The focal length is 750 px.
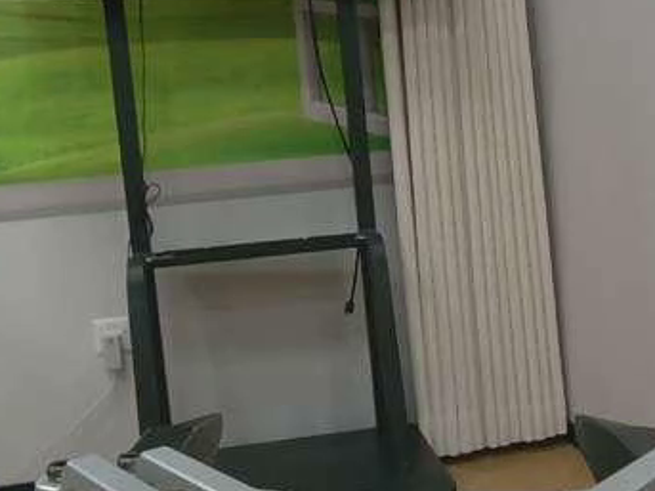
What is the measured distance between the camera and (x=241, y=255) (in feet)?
5.124

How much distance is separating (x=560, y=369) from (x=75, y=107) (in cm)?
134.5

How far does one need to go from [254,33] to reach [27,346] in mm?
935

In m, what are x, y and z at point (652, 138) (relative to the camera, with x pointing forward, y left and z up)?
(1.402, -0.622, 0.204)

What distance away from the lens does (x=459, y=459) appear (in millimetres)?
1849

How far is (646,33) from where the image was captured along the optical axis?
1.381 m

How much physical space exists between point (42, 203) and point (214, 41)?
22.20 inches

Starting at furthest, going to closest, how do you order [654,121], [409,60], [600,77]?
[409,60] > [600,77] > [654,121]

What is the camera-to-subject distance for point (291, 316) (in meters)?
1.906

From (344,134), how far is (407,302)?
0.451m

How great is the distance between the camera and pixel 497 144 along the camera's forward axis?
70.56 inches

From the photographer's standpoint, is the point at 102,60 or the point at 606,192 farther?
the point at 102,60

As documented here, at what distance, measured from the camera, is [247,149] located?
1.859 m

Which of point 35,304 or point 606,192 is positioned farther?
point 35,304

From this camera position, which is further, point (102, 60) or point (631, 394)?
point (102, 60)

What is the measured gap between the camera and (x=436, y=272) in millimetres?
1793

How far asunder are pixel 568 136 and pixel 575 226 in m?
0.211

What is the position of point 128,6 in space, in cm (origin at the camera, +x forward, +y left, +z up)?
(178.1, 46.4, 55.9)

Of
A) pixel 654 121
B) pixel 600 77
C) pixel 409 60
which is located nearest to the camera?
pixel 654 121

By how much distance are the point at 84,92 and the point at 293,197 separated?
0.551 m

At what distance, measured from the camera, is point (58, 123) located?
5.882 feet

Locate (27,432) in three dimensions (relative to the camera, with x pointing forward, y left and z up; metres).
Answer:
(1.838, 0.727, -0.457)

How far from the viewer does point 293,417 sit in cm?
192.7
